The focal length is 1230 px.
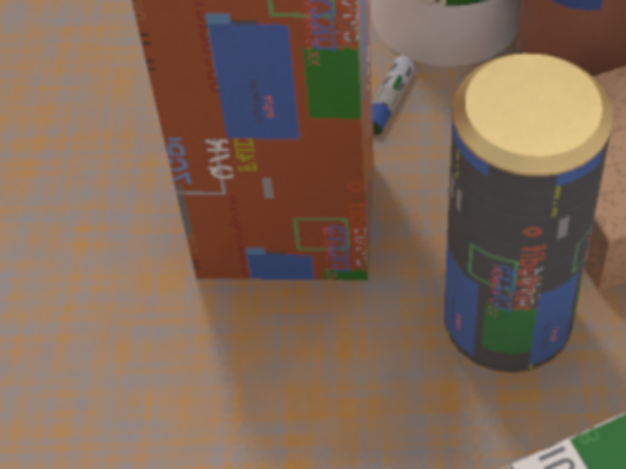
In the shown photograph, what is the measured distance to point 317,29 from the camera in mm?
403

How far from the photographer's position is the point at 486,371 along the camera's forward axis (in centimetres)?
49.2

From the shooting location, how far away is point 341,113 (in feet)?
1.429

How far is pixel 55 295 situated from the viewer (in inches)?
20.74

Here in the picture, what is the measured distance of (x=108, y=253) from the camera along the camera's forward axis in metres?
0.538

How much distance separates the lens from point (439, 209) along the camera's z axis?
54.0 centimetres
